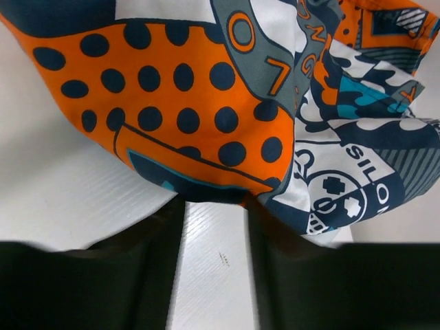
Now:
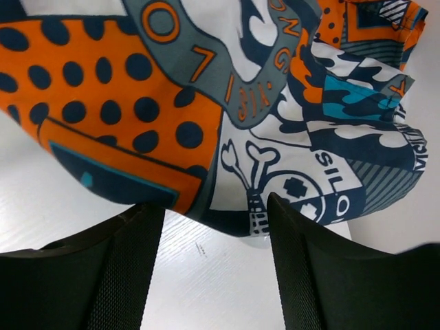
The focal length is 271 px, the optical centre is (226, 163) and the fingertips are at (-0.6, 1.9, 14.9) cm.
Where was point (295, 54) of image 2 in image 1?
[319, 58]
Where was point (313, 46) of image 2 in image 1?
[331, 46]
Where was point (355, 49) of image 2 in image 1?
[368, 55]
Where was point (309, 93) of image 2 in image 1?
[326, 94]
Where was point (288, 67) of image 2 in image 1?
[312, 71]
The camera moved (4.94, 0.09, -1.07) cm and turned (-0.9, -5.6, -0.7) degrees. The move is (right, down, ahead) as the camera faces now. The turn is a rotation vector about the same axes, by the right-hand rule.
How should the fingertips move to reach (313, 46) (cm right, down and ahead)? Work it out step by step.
In image 1: (331, 46)
Lens distortion: small
With the camera's turn undone = (331, 46) rotated by (0.9, 5.6, 0.7) degrees = (365, 37)
Parallax in x = 365 - 313 = 52 px
Pixels from centre = 365 - 226 = 139 px
Depth = (focal length * move right - pixels from centre * move ahead) / parallax = (271 * 4.94 - 139 * (-1.07)) / 52 = (1338.74 - (-148.73)) / 52 = 1487.47 / 52 = 28.6 cm
Right of the camera = (x - centre x) * depth / focal length = (313 - 226) * 28.6 / 271 = 9.2 cm
Down from the camera = (y - centre y) * depth / focal length = (46 - 163) * 28.6 / 271 = -12.3 cm
Offset = (right, down, depth) - fingertips = (9.2, -12.3, 28.6) - (-0.6, 1.9, 14.9) = (9.8, -14.2, 13.7) cm
Between the fingers? no
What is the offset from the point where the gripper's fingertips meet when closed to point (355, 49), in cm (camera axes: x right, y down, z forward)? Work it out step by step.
In image 1: (368, 55)
Lens distortion: small
With the camera's turn undone = (368, 55) rotated by (0.9, 5.6, 0.7) degrees = (406, 45)
Parallax in x = 406 - 355 = 51 px
Pixels from centre = 406 - 226 = 180 px
Depth = (focal length * move right - pixels from centre * move ahead) / parallax = (271 * 4.94 - 180 * (-1.07)) / 51 = (1338.74 - (-192.6)) / 51 = 1531.34 / 51 = 30.0 cm
Right of the camera: about 14.5 cm
Down from the camera: about -12.7 cm
Offset = (right, down, depth) - fingertips = (14.5, -12.7, 30.0) - (-0.6, 1.9, 14.9) = (15.1, -14.6, 15.1) cm
Between the fingers? no
